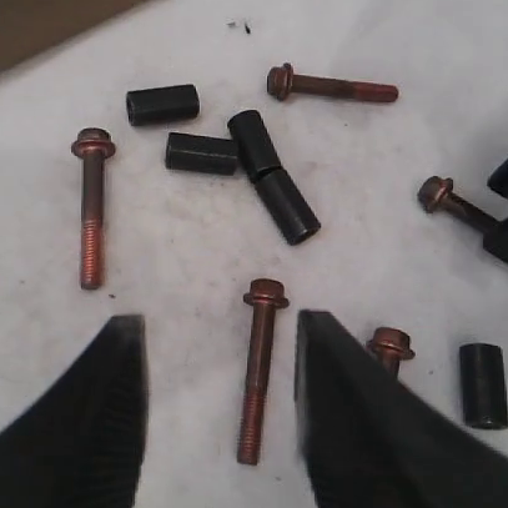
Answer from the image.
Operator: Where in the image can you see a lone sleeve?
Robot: (482, 385)
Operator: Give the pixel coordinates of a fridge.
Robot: I can't tell, because I don't see any fridge.
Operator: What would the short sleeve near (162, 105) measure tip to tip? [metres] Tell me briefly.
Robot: Roughly 0.035 m.
